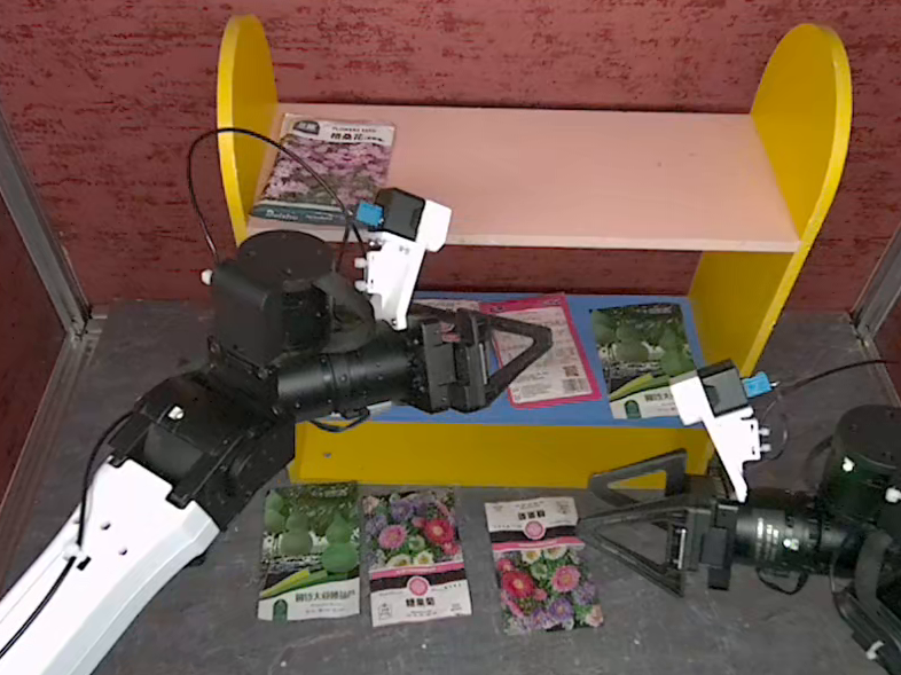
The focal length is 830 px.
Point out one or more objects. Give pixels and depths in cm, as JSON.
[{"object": "green gourd seed bag", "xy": [310, 568], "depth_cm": 96.8}, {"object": "aster seed bag top", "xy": [416, 572], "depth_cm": 96.6}]
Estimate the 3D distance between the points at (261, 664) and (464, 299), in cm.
48.9
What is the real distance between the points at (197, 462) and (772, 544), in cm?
37.7
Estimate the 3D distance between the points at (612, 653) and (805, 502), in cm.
40.9
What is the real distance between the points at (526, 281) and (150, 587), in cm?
87.4
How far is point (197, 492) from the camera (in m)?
0.452
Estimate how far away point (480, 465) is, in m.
1.051
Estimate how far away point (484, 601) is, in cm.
94.9
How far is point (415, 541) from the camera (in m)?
0.989
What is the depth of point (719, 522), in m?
0.542
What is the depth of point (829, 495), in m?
0.535
